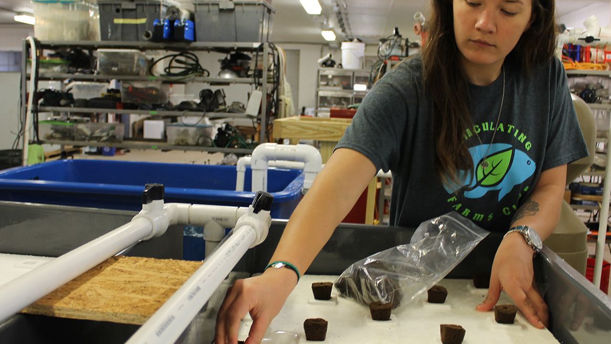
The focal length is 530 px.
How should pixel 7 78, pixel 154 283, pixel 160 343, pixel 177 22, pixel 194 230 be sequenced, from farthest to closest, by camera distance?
1. pixel 7 78
2. pixel 177 22
3. pixel 194 230
4. pixel 154 283
5. pixel 160 343

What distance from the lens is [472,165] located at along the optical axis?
3.82 ft

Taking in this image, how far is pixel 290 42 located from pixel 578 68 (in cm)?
1082

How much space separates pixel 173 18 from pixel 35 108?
4.92 ft

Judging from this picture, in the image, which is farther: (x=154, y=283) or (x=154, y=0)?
(x=154, y=0)

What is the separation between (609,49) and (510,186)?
5.06m

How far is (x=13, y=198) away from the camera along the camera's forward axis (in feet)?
6.99

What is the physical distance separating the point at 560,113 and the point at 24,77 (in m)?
4.82

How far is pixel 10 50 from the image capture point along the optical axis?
43.4ft

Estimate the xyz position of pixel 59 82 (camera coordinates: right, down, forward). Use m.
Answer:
(-4.12, -1.49, 8.75)

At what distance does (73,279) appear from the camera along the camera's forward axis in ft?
2.52

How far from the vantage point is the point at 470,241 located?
1.13 m

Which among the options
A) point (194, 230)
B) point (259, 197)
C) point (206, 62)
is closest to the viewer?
point (259, 197)

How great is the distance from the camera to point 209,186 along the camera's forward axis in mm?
2951

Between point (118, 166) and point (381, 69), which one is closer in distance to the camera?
point (118, 166)

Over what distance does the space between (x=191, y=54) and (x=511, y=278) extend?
169 inches

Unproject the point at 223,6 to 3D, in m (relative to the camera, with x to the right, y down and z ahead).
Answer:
(-0.71, -1.43, 4.51)

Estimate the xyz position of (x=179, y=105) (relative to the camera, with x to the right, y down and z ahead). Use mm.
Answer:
(-1146, -607, 4773)

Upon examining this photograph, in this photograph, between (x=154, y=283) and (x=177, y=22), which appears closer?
(x=154, y=283)

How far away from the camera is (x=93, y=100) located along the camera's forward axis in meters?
4.87

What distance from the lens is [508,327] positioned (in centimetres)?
96

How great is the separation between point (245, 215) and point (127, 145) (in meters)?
4.06

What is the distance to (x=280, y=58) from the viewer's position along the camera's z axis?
15.3 feet
